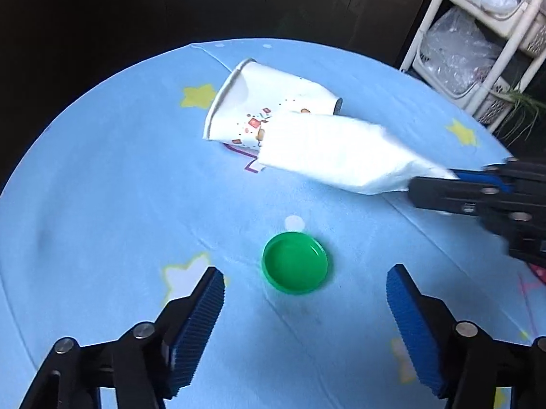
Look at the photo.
[request] The tissue or the tipped paper cup: which one is farther away from the camera?
[reply] the tipped paper cup
[request] what is distance between the tissue at (340, 155) and the tipped paper cup at (263, 106)
A rough figure will do.
[reply] 3 inches
[request] Say the depth of the green cap. A rough figure will do.
[reply] 7 inches
